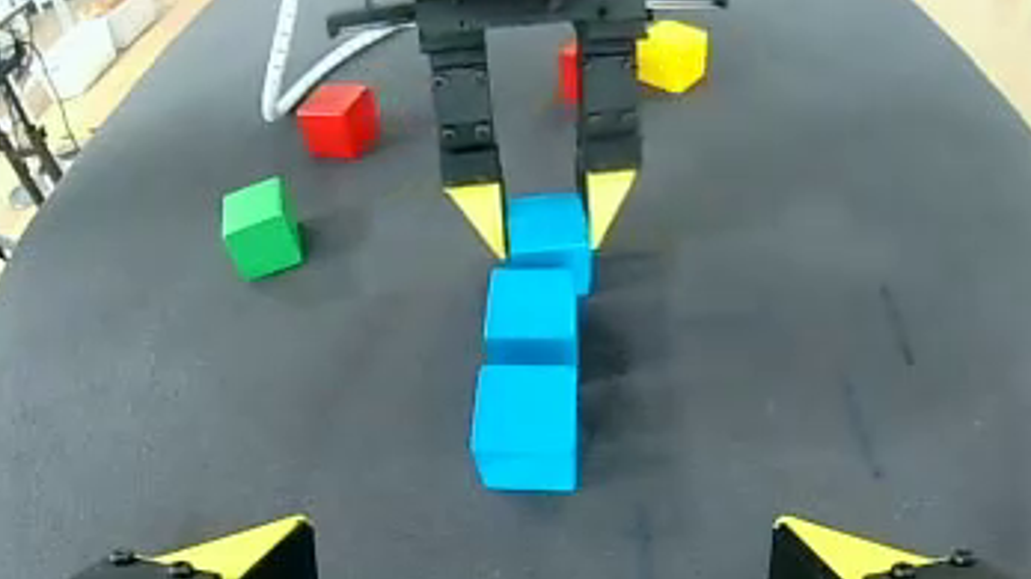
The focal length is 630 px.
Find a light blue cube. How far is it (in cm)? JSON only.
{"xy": [530, 301], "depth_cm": 21.0}
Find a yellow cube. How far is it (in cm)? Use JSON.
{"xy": [675, 48], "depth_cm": 32.6}
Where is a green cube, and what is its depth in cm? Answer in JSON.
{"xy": [259, 212], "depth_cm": 24.9}
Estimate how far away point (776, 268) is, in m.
0.26
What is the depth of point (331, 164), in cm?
31.5
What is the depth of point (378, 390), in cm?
22.3
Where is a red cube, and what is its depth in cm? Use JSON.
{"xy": [340, 114], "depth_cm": 29.5}
